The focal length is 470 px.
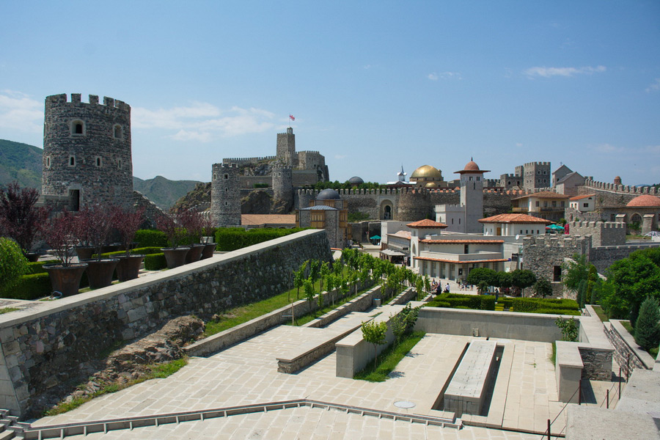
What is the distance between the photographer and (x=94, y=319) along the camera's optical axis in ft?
26.0

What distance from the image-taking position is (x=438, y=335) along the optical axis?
44.3 ft

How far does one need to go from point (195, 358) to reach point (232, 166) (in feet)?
74.8

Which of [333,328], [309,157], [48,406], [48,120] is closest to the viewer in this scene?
[48,406]

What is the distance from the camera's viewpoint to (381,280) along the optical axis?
1961 centimetres

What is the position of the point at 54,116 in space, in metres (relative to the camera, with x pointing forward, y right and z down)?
(16.78, -9.79, -3.69)

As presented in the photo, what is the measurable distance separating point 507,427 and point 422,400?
1.30m

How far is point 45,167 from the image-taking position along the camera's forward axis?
687 inches

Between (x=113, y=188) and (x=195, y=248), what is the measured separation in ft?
19.2

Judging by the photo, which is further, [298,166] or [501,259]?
[298,166]

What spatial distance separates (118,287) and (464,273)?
22.7 metres

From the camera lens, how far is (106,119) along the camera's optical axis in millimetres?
17328

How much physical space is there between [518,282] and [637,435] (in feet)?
68.3

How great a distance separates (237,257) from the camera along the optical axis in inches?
489

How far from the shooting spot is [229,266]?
39.3 feet

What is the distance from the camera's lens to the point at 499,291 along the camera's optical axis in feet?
81.7

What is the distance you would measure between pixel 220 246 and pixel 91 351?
459 inches

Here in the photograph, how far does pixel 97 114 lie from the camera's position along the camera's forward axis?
55.9ft

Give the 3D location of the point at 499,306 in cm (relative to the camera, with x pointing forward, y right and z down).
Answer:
(1700, 612, 313)

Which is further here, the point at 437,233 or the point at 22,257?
the point at 437,233

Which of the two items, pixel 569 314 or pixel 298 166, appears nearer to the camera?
pixel 569 314

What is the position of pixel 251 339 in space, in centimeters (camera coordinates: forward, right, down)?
(1056, -176, 267)

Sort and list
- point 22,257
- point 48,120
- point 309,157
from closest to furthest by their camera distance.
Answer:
point 22,257, point 48,120, point 309,157
